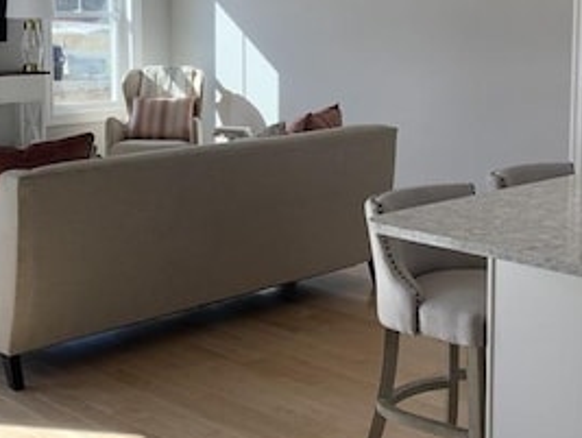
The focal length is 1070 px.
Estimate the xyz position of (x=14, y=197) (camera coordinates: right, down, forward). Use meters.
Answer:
(-0.98, -0.08, 3.81)

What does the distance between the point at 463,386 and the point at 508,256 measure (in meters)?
1.55

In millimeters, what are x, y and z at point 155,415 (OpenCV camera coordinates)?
(-471, 680, 3823)

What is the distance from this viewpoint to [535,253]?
252 cm

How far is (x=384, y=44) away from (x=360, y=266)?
1.73m

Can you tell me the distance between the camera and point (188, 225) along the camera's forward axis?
4.42m

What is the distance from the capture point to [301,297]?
528 cm

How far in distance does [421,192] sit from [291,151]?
163cm

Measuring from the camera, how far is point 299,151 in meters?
4.80

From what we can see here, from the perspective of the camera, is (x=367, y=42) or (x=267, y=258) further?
(x=367, y=42)

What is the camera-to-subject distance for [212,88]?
26.8 feet

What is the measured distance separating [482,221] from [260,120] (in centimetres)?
505

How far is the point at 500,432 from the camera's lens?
2871 millimetres

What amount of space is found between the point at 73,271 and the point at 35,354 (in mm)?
592

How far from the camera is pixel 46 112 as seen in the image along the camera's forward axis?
7.77 metres

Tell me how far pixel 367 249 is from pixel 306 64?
245 centimetres

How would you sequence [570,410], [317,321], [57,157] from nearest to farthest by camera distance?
1. [570,410]
2. [57,157]
3. [317,321]

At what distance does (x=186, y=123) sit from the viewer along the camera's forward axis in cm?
716

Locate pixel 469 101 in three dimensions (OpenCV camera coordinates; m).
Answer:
(1.07, -0.71, 6.39)

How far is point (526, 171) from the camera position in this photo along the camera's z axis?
11.8ft

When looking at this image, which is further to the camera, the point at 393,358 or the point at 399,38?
the point at 399,38

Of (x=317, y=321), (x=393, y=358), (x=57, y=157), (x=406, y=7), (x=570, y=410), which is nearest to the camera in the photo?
(x=570, y=410)
